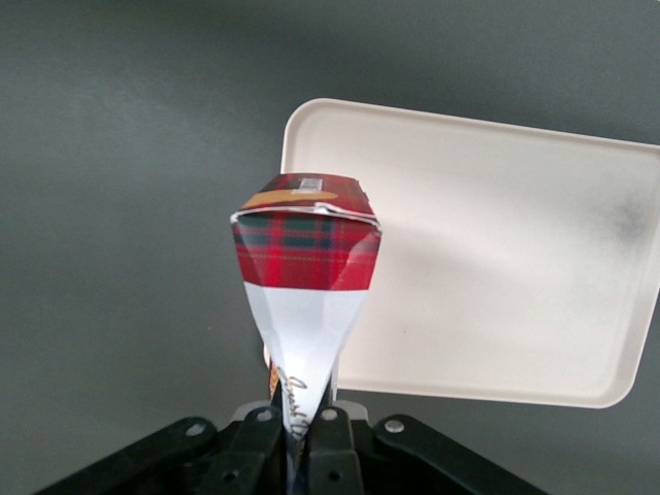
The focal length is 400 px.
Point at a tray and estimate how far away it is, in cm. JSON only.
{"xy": [517, 283], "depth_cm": 39.0}
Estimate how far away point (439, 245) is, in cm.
37.9
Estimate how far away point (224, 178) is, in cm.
35.8
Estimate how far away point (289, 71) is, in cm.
34.5
